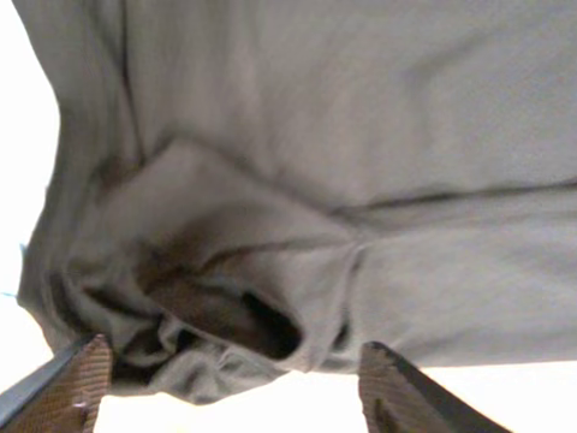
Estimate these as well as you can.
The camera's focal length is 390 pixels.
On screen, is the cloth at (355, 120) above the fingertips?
Yes.
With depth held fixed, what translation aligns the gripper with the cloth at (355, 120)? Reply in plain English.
Needs 6.6 cm to the right and 2.5 cm up to point at the cloth at (355, 120).
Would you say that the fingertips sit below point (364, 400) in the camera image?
No.
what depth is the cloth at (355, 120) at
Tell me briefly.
Close to 21.5 cm.
